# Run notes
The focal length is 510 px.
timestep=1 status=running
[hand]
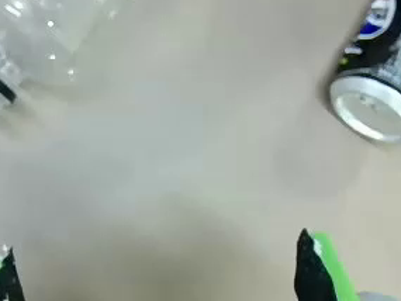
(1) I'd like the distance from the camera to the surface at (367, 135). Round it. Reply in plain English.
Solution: The surface at (367, 135) sits about 28 centimeters away.
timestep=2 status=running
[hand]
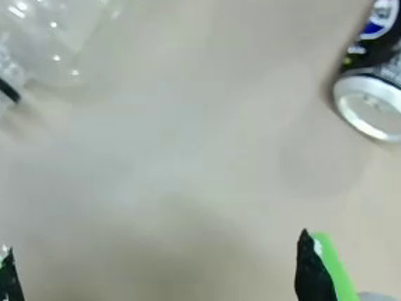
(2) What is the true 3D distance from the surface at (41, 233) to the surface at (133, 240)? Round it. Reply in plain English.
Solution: Straight line: 5 centimeters.
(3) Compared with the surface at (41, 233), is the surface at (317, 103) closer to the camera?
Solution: No
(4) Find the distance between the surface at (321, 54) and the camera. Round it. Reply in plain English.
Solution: Roughly 28 centimeters.
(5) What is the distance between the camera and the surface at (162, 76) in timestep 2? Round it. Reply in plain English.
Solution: Roughly 26 centimeters from the viewpoint.
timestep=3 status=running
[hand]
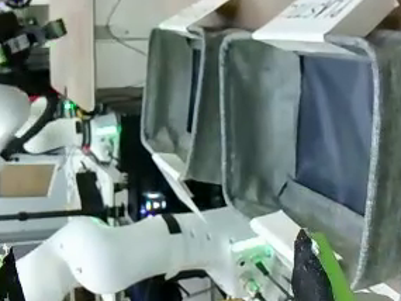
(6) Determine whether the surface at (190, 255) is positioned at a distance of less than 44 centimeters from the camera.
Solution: No
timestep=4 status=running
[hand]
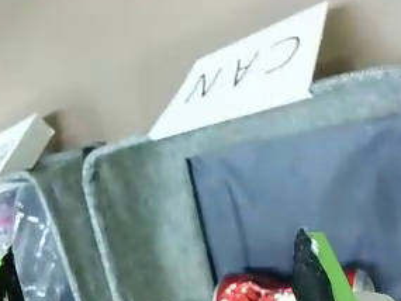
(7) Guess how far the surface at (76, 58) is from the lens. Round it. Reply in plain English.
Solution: Maybe 54 centimeters.
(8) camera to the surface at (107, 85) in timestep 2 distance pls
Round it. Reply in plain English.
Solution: 25 centimeters.
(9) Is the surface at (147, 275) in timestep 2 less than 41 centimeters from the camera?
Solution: Yes
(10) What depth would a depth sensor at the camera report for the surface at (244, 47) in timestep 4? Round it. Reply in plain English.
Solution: Approximately 38 centimeters.
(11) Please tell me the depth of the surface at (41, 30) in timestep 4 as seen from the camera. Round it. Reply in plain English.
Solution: It's 56 centimeters away.
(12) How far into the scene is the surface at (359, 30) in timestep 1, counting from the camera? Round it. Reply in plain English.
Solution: About 29 centimeters.
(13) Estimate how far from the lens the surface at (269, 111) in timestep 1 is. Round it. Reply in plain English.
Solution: Somewhere near 27 centimeters.
